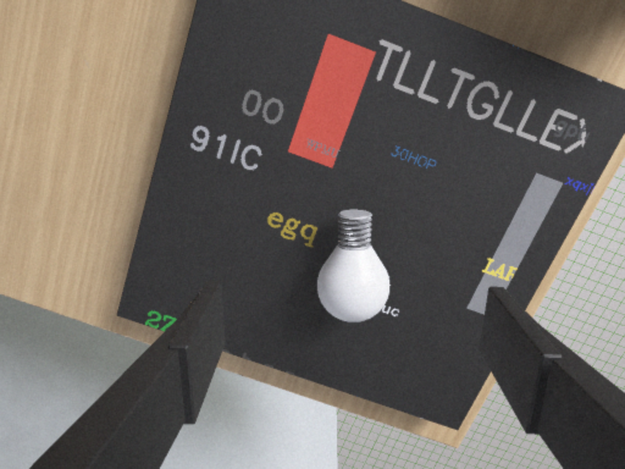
Measured from the camera, is the box near (382, 141) farther than the spot at pixel (57, 424)? (Y/N)
Answer: N
Can you measure the bulb near (353, 272) to the spot at pixel (57, 424) (centimeters)?
Answer: 40.6cm
I'd like to know the distance between the spot at pixel (454, 180) and the box near (382, 141). Report lengths in centimeters.
Answer: 3.6cm
